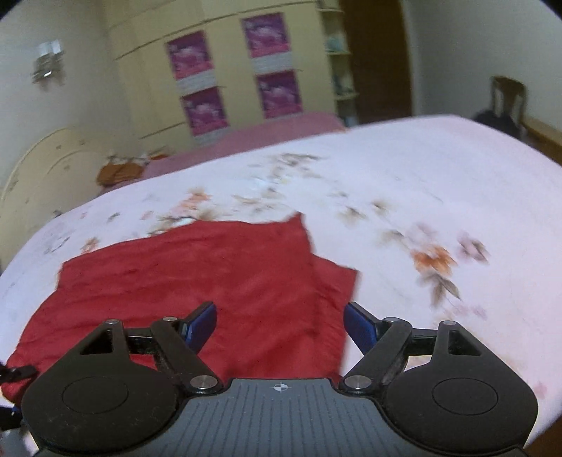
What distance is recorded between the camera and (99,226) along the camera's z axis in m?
0.58

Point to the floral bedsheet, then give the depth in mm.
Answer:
[439, 183], 426 mm

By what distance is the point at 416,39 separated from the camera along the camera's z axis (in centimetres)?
212.4

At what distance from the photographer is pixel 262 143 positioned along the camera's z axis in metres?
1.61

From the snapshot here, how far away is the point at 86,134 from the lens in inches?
56.43

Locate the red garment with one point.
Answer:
(197,278)

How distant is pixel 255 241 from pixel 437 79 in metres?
3.13

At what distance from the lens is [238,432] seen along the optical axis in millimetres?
43

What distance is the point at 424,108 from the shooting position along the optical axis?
2.65m

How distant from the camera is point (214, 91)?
7.002 ft

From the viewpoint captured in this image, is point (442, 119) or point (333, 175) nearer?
point (333, 175)

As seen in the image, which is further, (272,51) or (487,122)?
(272,51)

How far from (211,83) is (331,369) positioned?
2.58 metres

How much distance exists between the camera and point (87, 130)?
1.44m

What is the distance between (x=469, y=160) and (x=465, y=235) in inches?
11.91

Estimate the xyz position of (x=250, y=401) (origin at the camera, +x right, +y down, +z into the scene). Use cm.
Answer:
(-0.7, 3.7, 5.3)

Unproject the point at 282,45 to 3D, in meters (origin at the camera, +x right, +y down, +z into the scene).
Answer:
(-0.001, -1.826, 1.915)

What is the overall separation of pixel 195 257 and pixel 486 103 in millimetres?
2638

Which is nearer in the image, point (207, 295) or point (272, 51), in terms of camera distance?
point (207, 295)
